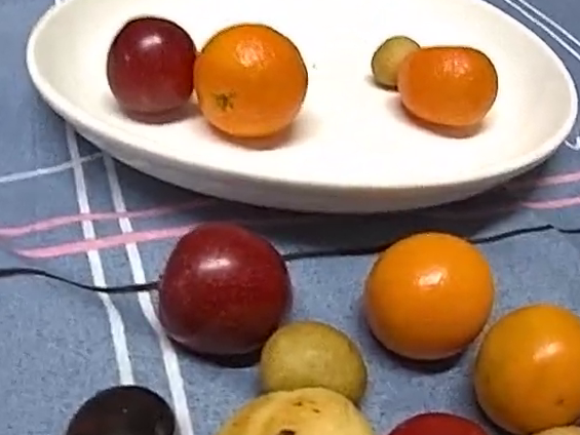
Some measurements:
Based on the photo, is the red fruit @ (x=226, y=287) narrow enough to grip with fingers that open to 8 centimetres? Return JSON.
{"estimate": true}
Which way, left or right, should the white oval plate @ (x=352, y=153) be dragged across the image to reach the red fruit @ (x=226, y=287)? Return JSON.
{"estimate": "left"}
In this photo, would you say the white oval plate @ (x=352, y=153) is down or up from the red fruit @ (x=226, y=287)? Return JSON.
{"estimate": "up"}
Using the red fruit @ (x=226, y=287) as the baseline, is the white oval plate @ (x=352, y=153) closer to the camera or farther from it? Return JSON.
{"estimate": "farther"}
